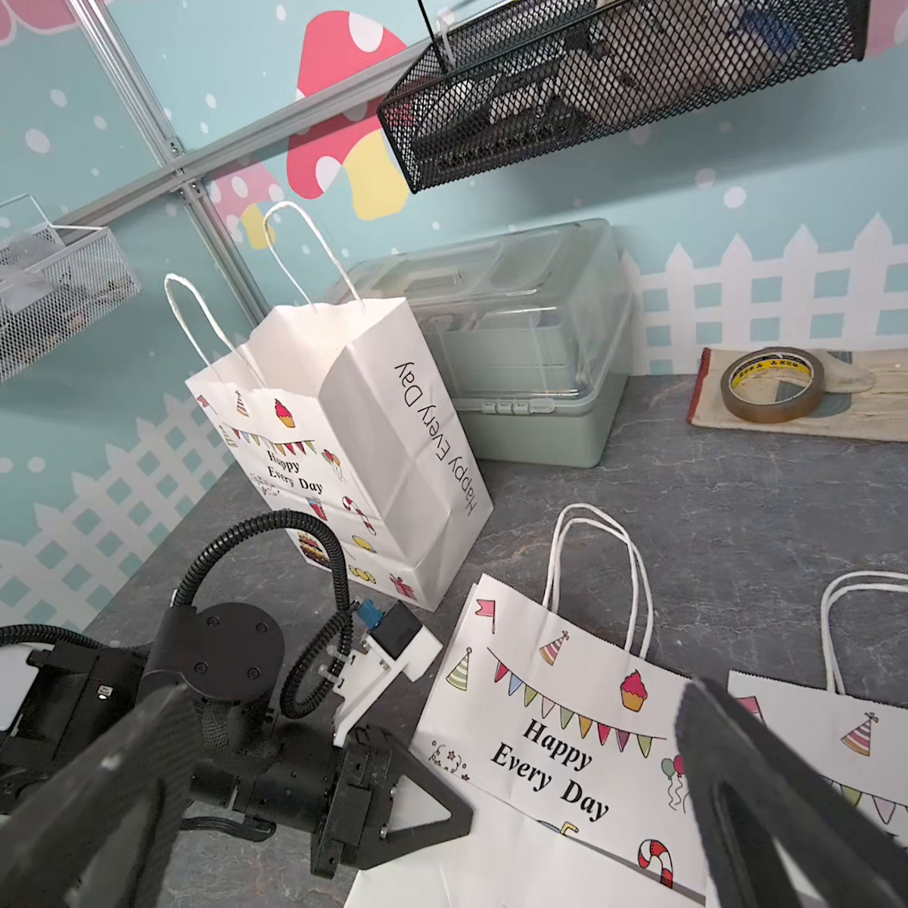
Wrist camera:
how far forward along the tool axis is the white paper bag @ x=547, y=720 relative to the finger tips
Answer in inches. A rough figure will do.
8 in.
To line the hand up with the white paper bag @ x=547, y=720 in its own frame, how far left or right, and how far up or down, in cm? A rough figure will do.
Right by 9 cm, then down by 27 cm.
